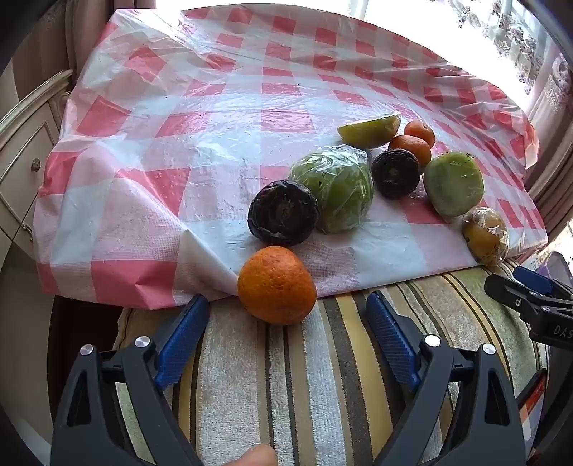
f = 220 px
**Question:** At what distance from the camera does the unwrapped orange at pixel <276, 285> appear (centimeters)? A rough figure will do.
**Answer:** 9 centimeters

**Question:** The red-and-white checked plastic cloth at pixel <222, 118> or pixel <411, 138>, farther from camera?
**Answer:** the red-and-white checked plastic cloth at pixel <222, 118>

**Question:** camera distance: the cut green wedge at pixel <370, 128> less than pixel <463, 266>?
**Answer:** no

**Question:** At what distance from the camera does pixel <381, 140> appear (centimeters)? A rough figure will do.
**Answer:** 17 centimeters

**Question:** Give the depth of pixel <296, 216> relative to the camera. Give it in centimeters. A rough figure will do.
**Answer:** 12 centimeters

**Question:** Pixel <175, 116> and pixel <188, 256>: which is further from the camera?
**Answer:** pixel <175, 116>

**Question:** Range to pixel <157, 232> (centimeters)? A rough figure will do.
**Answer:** 10 centimeters

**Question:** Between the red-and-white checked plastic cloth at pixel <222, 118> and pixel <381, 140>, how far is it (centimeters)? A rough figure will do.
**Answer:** 17 centimeters

